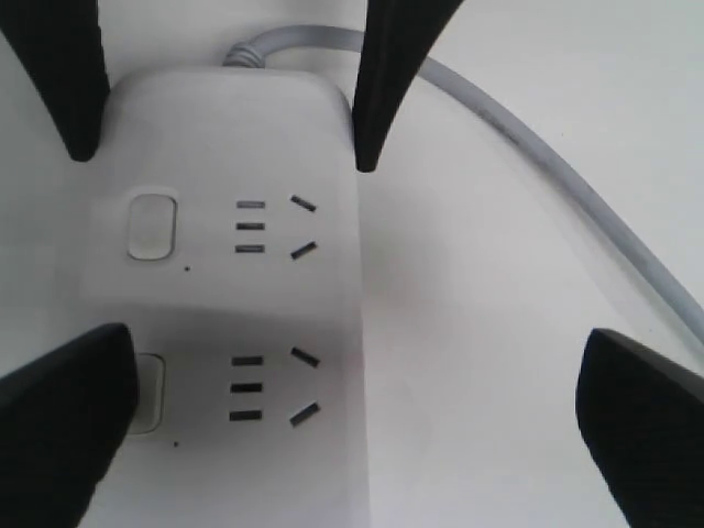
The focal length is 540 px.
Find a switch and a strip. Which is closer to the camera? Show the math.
Switch: at (152, 389), depth ≈ 13.3 cm
Strip: at (221, 122), depth ≈ 15.8 cm
Depths: 13.3 < 15.8
Answer: switch
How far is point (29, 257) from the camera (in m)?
0.166
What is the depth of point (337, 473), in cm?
13.3
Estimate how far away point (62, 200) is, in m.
0.173
